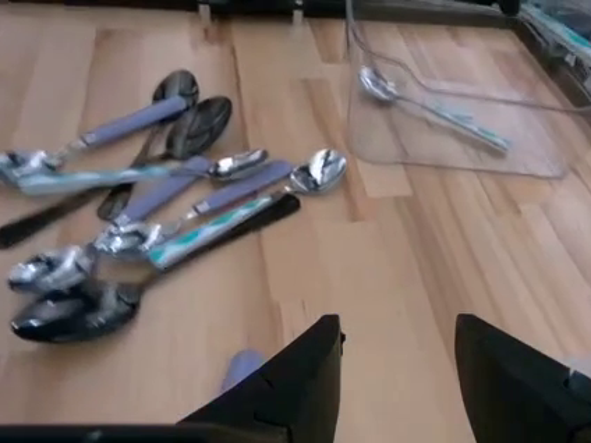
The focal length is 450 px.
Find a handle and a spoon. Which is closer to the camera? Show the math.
Handle: at (172, 106), depth ~ 39.6 cm
Spoon: at (379, 88), depth ~ 45.1 cm
Compare the depths: 39.6 < 45.1
Answer: handle
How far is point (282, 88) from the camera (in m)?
0.466
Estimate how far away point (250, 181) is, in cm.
36.9
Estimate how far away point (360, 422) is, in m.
0.275
